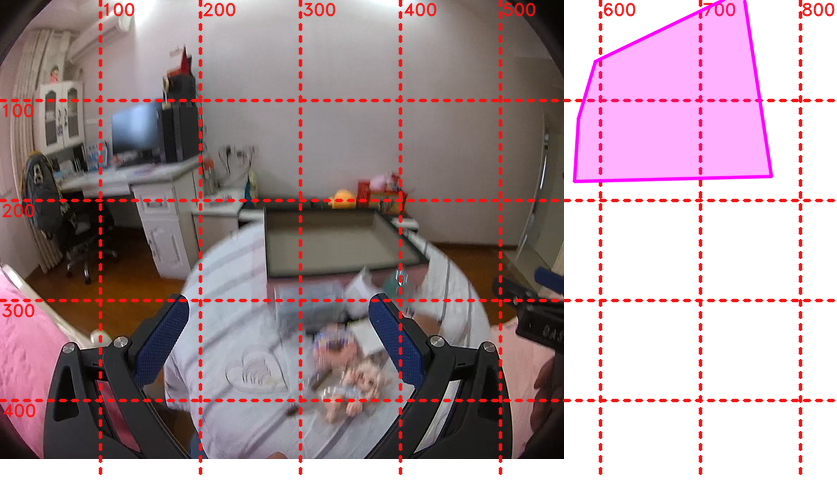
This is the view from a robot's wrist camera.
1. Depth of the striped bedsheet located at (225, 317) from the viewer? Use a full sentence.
The camera sees the striped bedsheet located at (225, 317) at a depth of 281mm.
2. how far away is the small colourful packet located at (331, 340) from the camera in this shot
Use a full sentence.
The depth of the small colourful packet located at (331, 340) is 222mm.
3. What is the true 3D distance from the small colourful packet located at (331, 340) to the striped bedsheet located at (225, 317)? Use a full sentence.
A string stretched from the small colourful packet located at (331, 340) to the striped bedsheet located at (225, 317) would measure 146mm.
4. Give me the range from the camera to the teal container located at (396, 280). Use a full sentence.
In camera coordinates, the teal container located at (396, 280) has a depth of 272mm.
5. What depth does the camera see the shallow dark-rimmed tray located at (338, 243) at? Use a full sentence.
Looking through the camera, the shallow dark-rimmed tray located at (338, 243) is about 458mm away.
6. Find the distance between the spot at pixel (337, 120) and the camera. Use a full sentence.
The distance from the camera to the spot at pixel (337, 120) is 1299mm.
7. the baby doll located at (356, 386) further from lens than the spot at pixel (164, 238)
Nope
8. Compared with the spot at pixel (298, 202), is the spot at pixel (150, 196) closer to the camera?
Yep
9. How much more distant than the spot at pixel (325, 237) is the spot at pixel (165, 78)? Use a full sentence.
Along the optical axis, the spot at pixel (165, 78) lies beyond the spot at pixel (325, 237) by 472mm.
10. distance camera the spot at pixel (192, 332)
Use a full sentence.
The estimated depth of the spot at pixel (192, 332) from the camera is 256mm.
